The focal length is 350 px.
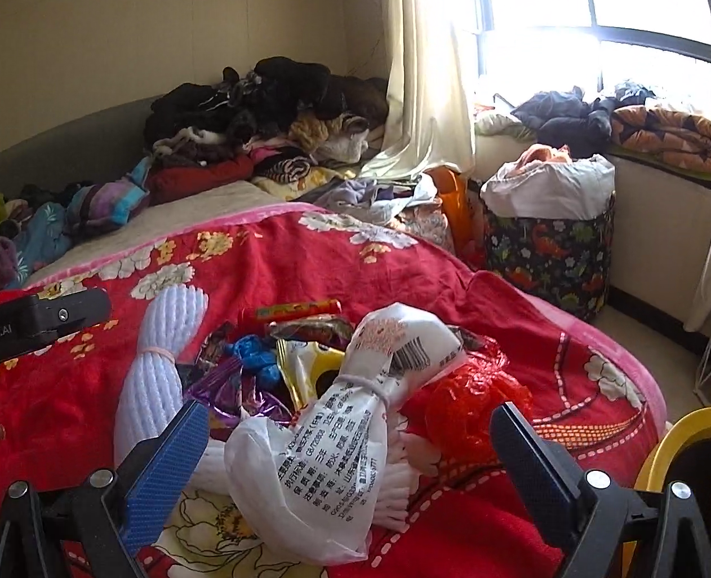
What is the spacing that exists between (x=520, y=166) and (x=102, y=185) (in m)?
1.58

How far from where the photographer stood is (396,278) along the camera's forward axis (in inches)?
15.85

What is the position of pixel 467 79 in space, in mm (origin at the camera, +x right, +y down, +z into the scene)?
(577, -1086, 1478)

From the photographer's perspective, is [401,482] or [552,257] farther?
[552,257]

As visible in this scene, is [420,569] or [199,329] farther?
[199,329]

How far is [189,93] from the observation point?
1.52 meters

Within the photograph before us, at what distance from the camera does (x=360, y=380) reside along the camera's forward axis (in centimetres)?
17.0

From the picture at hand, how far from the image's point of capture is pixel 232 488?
12.4 cm

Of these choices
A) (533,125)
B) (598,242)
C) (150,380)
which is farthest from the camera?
(533,125)

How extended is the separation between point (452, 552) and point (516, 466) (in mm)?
105

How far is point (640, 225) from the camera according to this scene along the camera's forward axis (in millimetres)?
1009

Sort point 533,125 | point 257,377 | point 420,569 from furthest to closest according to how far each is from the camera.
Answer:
point 533,125 > point 257,377 > point 420,569

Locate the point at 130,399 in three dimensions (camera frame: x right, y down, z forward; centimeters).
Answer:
(-13.0, 6.2, 16.2)

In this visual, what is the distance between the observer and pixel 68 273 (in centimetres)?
55.9

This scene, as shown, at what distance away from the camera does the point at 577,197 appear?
90.5 cm

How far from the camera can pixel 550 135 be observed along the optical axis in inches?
47.88

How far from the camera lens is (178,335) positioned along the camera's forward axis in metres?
0.21

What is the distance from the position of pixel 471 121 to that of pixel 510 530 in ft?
5.83

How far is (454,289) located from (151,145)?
1702 millimetres

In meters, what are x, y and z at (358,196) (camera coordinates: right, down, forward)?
(0.011, -0.393, 1.439)

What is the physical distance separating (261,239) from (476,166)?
143.9 cm

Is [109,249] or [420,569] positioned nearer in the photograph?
[420,569]

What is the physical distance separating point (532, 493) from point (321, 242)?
494mm
